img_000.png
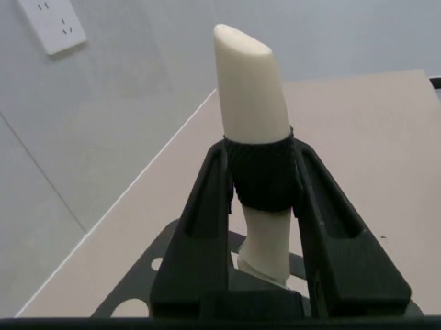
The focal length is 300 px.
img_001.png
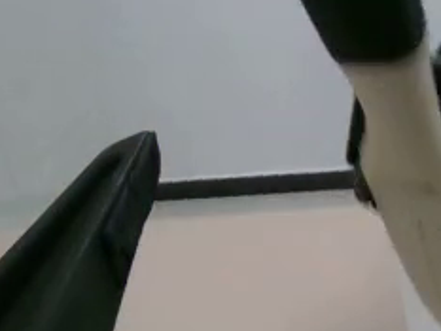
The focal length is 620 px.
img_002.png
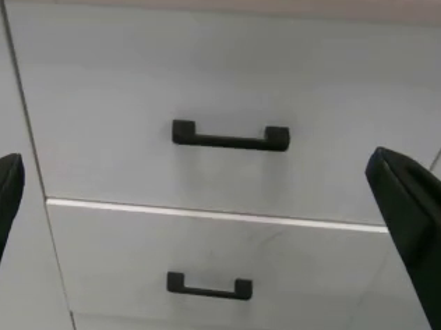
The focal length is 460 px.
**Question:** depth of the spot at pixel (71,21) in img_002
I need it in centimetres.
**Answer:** 35

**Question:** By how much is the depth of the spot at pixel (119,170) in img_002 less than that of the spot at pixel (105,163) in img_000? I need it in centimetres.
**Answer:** 17

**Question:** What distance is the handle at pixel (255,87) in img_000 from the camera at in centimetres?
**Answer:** 9

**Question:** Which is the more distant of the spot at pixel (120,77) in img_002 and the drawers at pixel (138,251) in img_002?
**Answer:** drawers at pixel (138,251) in img_002

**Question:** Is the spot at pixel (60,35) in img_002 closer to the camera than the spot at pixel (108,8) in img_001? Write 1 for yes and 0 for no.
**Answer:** 1

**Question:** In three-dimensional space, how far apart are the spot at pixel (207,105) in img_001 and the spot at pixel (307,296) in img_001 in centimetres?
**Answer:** 132

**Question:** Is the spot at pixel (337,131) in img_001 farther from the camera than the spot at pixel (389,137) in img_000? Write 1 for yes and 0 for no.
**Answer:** 1

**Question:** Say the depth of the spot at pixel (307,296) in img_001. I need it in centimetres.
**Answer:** 74

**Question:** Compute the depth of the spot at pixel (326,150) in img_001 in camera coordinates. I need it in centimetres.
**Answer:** 210

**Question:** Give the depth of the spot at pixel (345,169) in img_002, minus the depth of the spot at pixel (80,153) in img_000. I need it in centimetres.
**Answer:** -13

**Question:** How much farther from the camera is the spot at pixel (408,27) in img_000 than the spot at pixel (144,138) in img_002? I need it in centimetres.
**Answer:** 133

